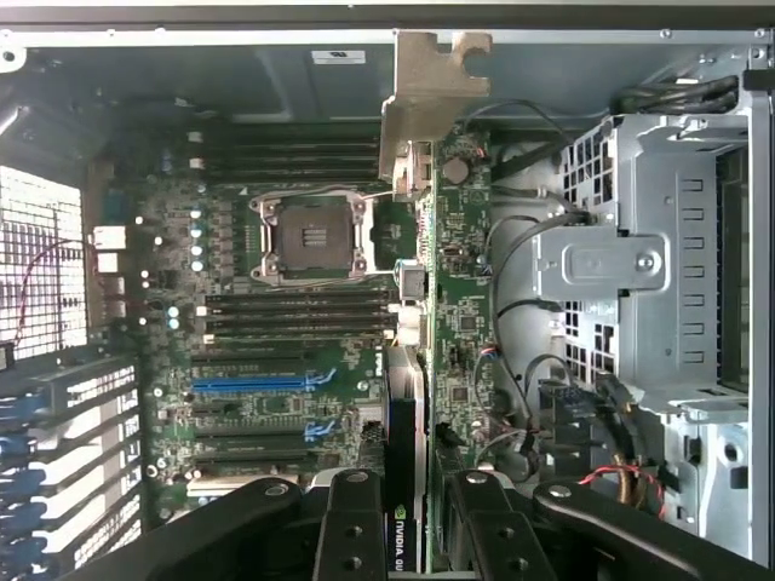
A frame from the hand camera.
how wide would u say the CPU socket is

about 3.3 inches

